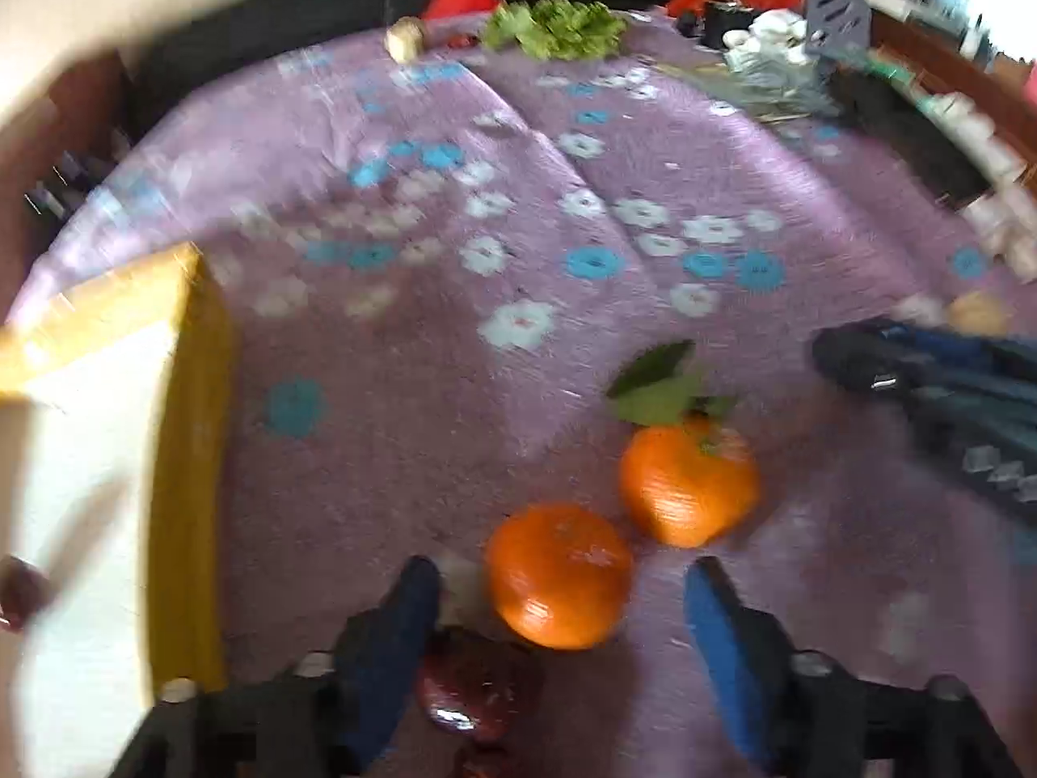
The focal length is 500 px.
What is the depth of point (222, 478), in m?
0.14
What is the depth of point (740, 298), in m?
0.19
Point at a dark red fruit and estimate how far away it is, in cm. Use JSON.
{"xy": [474, 685], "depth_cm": 10.0}
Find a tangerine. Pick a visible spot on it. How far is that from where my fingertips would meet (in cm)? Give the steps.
Where the fingertips would meet: pixel (562, 565), depth ≈ 13.1 cm
Tangerine: pixel (559, 564), depth ≈ 10.5 cm
Ahead = object depth - fingertip depth = 10.5 - 13.1 = -2.6 cm
Right of the fingertips ≈ -0.1 cm
Down from the fingertips ≈ -0.7 cm
Straight-line distance = sqrt(ahead^2 + right^2 + down^2) = sqrt((-2.6)^2 + (-0.1)^2 + (-0.7)^2) = 2.7 cm
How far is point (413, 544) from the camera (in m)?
0.14
